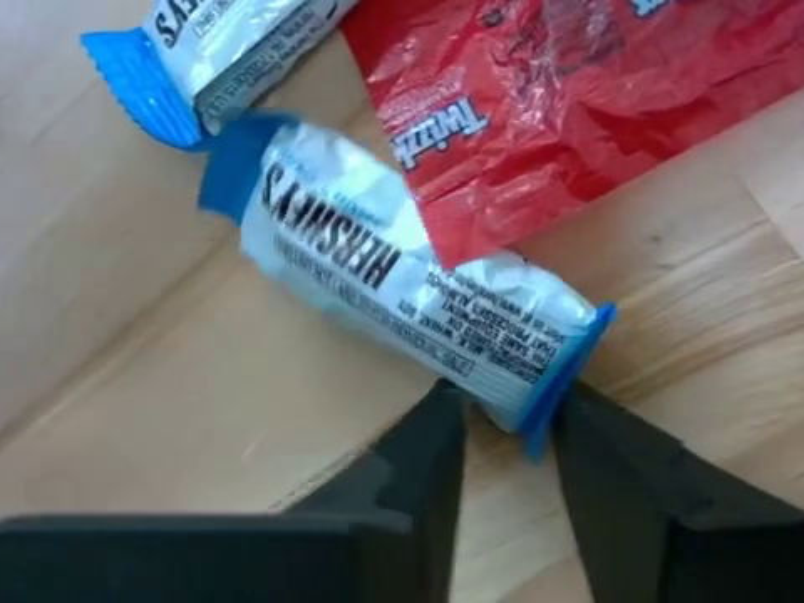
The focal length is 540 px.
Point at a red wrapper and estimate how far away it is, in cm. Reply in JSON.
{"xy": [590, 84], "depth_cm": 9.4}
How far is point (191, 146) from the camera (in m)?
0.109
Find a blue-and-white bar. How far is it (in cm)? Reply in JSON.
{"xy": [406, 277], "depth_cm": 9.7}
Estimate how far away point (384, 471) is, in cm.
6.8
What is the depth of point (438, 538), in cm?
6.9
